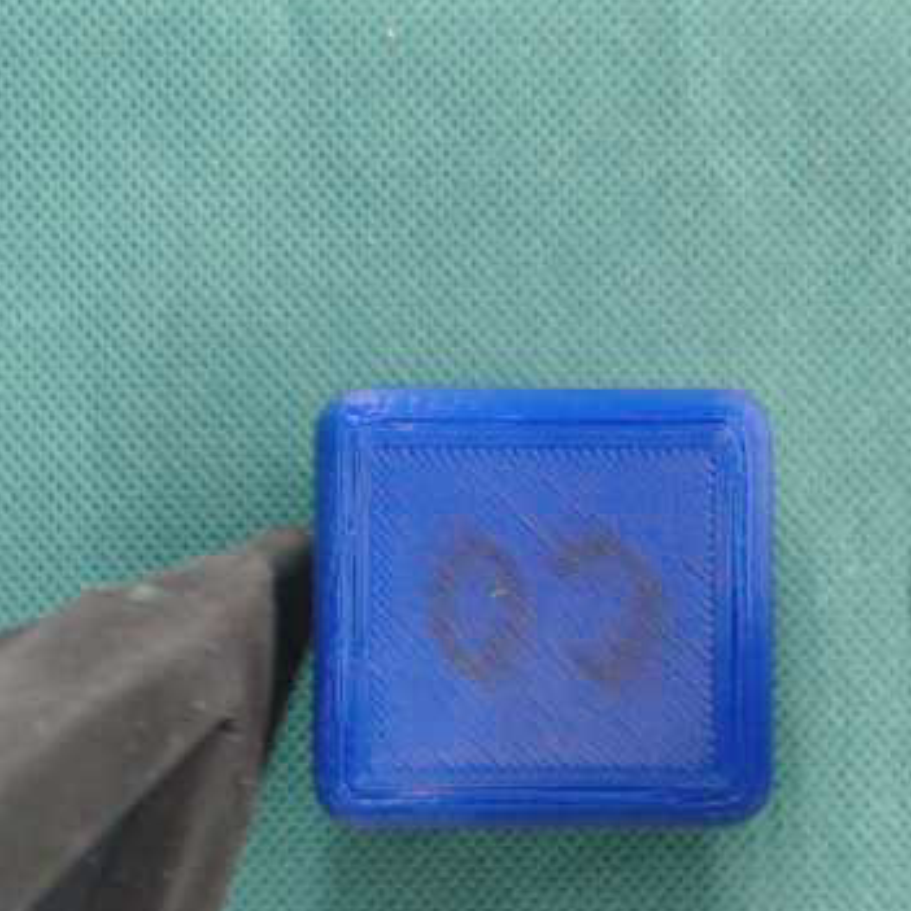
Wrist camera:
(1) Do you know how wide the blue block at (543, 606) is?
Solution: About 3.8 cm, judging by the image.
